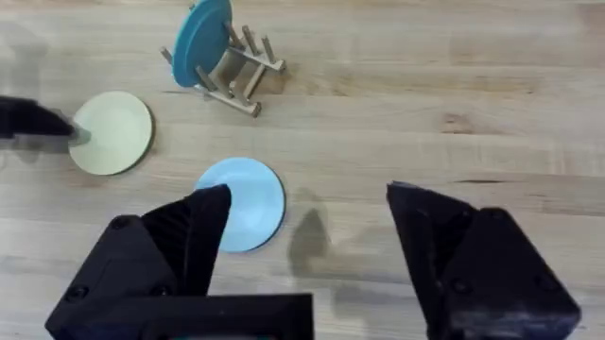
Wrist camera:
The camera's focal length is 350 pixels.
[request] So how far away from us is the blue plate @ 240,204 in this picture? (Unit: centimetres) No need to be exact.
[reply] 42 centimetres.
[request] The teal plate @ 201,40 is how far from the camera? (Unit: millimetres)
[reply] 378 millimetres.
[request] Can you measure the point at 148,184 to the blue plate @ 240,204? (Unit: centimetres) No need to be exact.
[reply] 13 centimetres.
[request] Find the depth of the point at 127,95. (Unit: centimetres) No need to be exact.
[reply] 47 centimetres.
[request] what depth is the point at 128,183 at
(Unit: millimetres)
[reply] 444 millimetres.
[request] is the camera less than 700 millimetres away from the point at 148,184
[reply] Yes.
